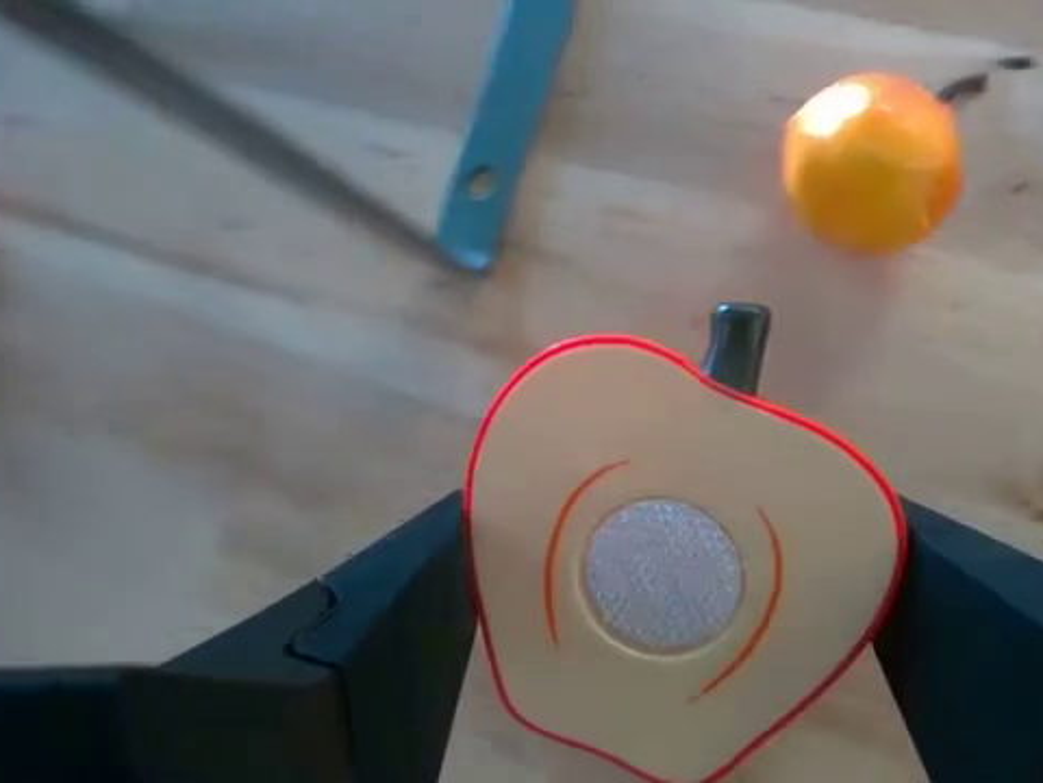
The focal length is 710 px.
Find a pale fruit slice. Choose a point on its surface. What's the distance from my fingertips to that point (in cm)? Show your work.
Where the fingertips would meet: pixel (677, 511), depth ≈ 10.9 cm
Pale fruit slice: pixel (622, 438), depth ≈ 8.8 cm
Ahead = object depth − fingertip depth = 8.8 − 10.9 = -2.1 cm
Right of the fingertips ≈ -0.9 cm
Down from the fingertips ≈ -1.3 cm
Straight-line distance = √(ahead² + right² + down²) = √((-2.1)² + (-0.9)² + (-1.3)²) = 2.6 cm
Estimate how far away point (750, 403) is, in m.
0.087
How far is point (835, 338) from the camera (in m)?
0.133
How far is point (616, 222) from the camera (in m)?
0.144
